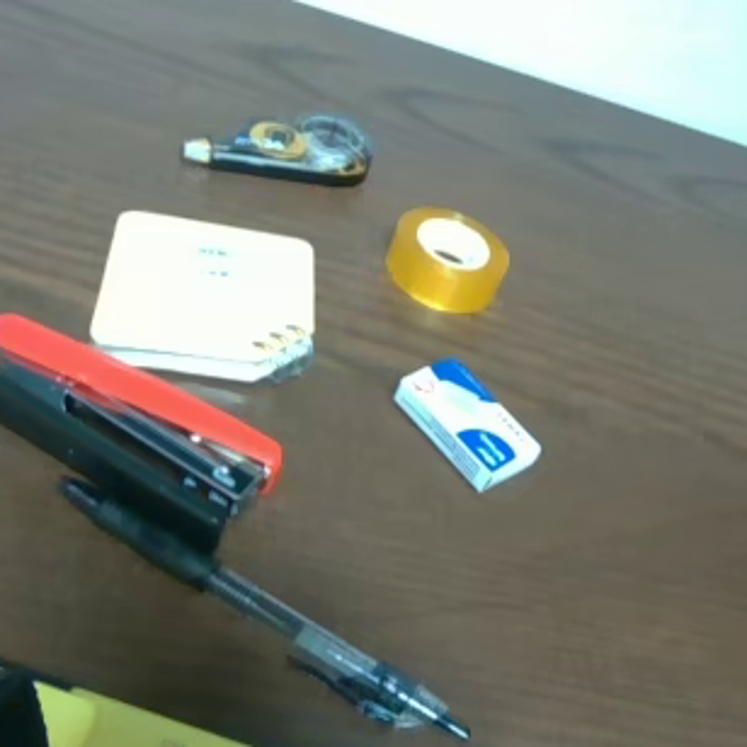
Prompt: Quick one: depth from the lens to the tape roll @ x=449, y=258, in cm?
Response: I'd say 36.2 centimetres.

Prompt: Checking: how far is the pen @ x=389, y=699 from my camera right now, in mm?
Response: It's 227 millimetres away.

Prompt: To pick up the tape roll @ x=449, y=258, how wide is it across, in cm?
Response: roughly 5.2 centimetres

